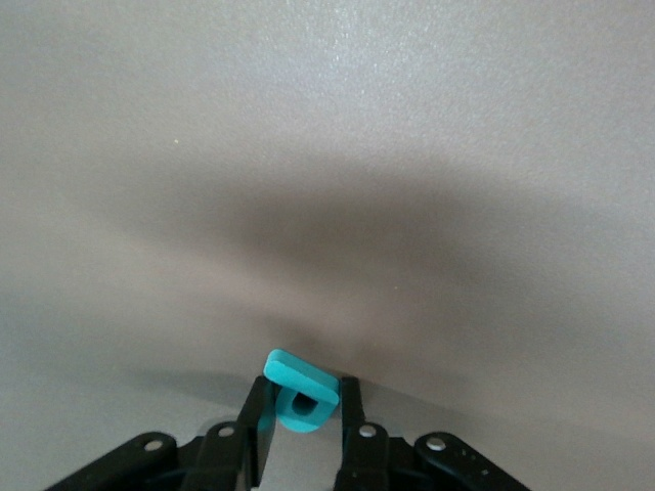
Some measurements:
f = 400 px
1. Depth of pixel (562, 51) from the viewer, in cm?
The camera is 11.6 centimetres from pixel (562, 51).
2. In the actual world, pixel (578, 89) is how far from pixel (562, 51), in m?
Roughly 0.012 metres.
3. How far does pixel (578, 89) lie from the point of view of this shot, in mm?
Maybe 119 millimetres.
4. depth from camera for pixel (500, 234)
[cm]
Approximately 13.3 centimetres.
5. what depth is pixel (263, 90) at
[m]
The camera is 0.126 metres from pixel (263, 90).
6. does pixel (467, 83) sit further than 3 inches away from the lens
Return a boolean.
True
